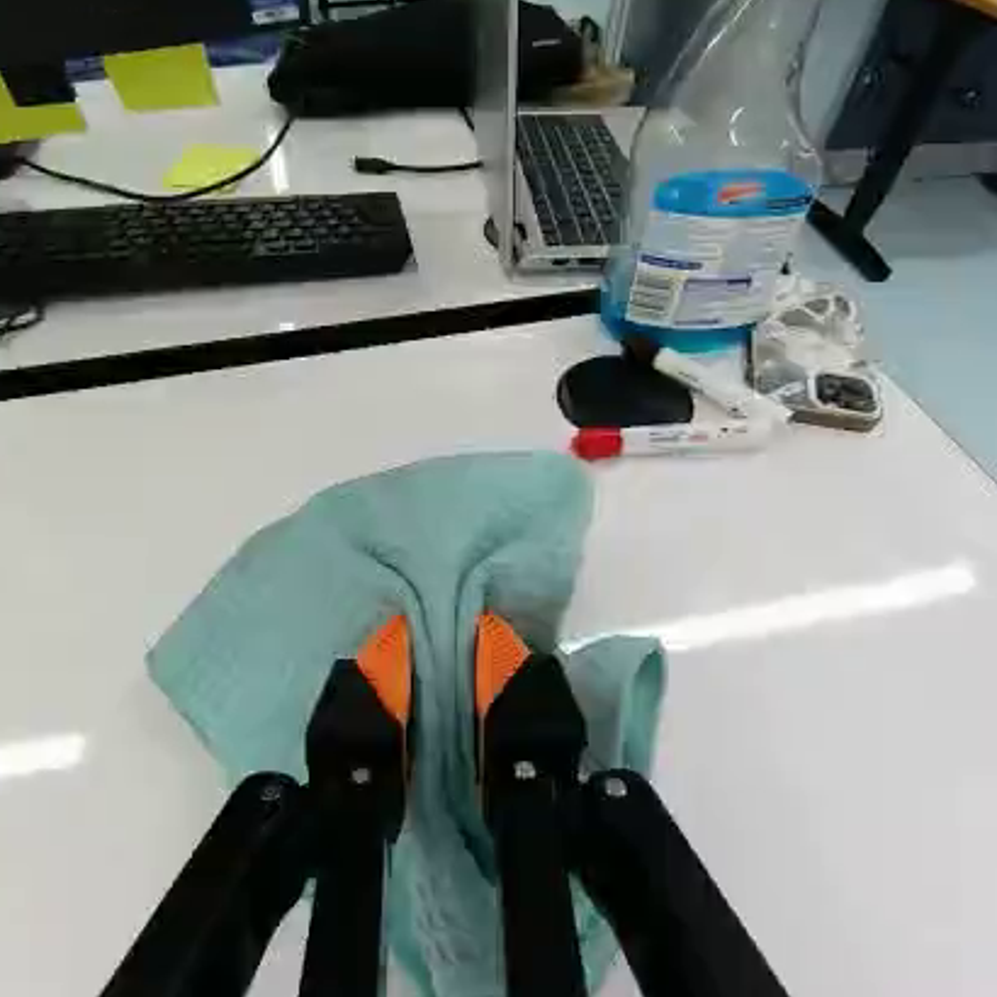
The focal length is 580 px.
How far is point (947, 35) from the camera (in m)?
1.449
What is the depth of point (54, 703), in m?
0.271
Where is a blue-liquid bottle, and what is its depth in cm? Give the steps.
Position in the image: (725, 164)
Edges: (647, 117), (817, 155)
Size in pixels = sqrt((817 - 647)**2 + (155 - 117)**2) = 174 px
Physical size ~ 9.9 cm
Distance = focal length * physical size / size in pixels = 580 * 9.9 / 174 = 33.0 cm
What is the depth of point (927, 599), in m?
0.298
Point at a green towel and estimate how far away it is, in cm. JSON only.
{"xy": [441, 541], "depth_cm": 17.1}
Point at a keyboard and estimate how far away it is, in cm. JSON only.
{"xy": [120, 249], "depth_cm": 44.4}
